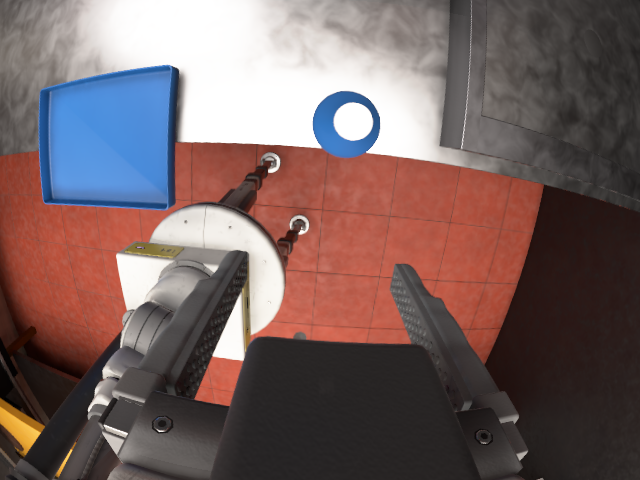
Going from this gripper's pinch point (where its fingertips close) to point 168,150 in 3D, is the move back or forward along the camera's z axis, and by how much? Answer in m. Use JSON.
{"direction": "forward", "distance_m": 0.300}

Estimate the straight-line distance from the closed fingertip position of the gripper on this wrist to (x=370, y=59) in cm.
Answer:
43.3

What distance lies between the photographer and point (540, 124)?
1.548 feet

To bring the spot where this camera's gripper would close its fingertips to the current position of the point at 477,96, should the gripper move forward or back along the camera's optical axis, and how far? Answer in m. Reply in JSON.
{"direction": "forward", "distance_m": 0.215}

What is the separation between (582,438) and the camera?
0.80m

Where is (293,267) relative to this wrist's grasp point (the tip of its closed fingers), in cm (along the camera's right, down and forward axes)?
(-13.6, 12.4, 139.3)

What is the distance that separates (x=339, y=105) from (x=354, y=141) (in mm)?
45

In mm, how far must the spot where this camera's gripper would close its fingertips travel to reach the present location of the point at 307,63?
421

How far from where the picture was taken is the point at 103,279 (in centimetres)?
160.3

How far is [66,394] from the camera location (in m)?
1.55

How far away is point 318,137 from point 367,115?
0.09m

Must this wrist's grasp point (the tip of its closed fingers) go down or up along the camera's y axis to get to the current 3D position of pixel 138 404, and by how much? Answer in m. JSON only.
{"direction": "down", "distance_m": 0.024}

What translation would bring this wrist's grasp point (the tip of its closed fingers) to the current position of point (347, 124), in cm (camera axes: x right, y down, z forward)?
(2.6, -12.9, 11.4)

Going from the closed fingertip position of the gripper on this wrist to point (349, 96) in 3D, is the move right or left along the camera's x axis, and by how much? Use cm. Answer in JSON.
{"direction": "right", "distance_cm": 3.4}

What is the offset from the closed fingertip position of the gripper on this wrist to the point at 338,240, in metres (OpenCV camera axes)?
(0.091, -0.015, 1.343)

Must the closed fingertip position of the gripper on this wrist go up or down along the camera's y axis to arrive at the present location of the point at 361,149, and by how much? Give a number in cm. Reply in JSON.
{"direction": "up", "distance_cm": 12.5}

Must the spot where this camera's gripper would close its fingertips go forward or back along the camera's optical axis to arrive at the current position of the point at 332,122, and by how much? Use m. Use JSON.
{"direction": "forward", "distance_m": 0.152}

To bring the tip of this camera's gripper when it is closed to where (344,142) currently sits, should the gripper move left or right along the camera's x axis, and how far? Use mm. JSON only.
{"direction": "right", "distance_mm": 27}

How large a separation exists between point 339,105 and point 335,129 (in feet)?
0.14

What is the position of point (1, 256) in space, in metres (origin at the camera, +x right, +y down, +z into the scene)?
(-2.683, 0.139, 1.566)
